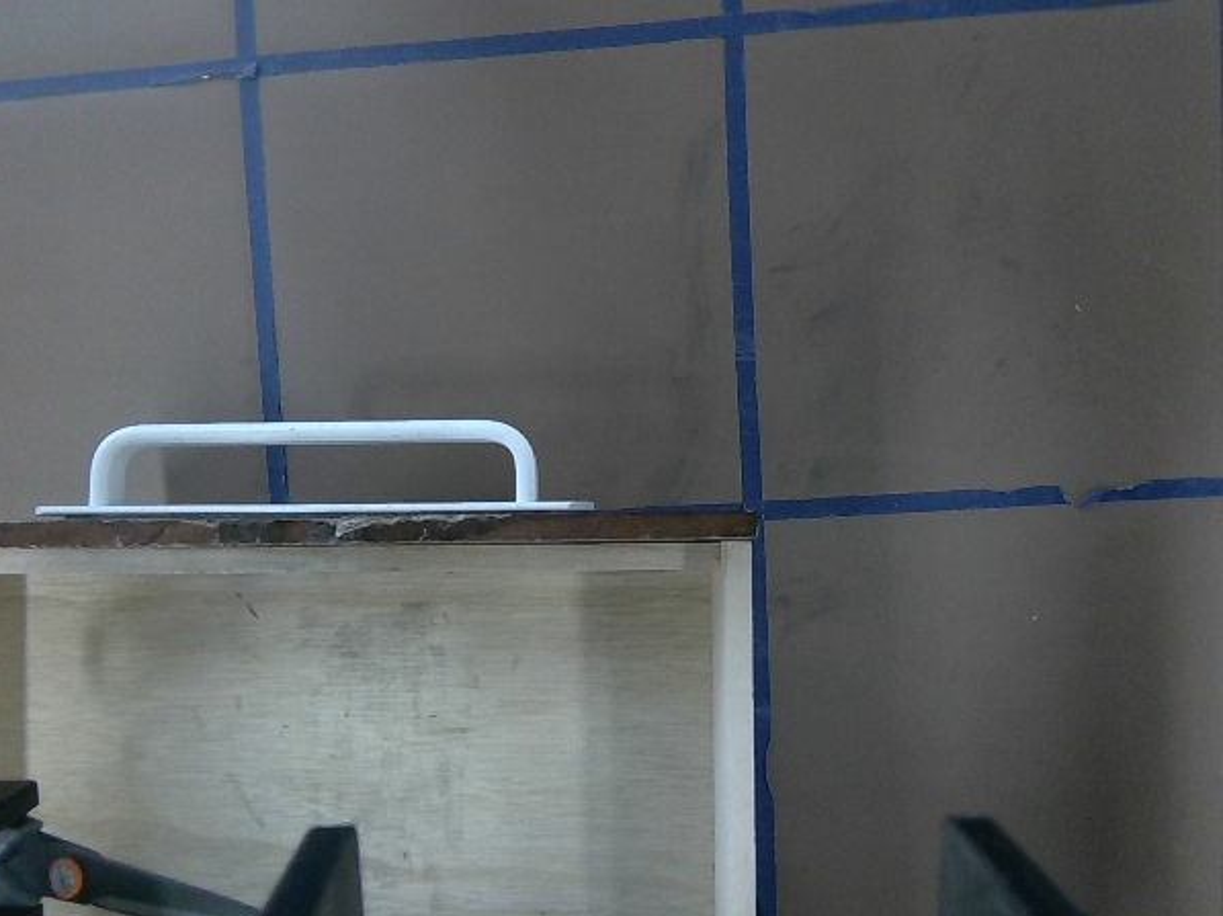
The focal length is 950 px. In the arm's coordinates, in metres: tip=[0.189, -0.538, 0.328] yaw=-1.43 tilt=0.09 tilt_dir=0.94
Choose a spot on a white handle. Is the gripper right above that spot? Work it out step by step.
White handle: pixel (113, 451)
Spot straight below the gripper: (639, 622)
Offset right in the image ≈ -0.194 m
Offset up in the image ≈ 0.070 m
Image right, in the arm's axes = (cos(yaw), sin(yaw)) = (cos(-1.43), sin(-1.43)) = (0.140, -0.990)
Image up, in the arm's axes = (-sin(yaw), cos(yaw)) = (0.990, 0.140)
Move = offset right × image right + offset up × image up = -0.194 × (0.140, -0.990) + 0.070 × (0.990, 0.140) = (0.042, 0.202) m
New position = tip + move = (0.189, -0.538) + (0.042, 0.202) = (0.231, -0.336) m
Length of the move = √(0.042² + 0.202²) = 0.206 m
Lined up (within 0.02 m)? 0.206 ≥ 0.02, so no
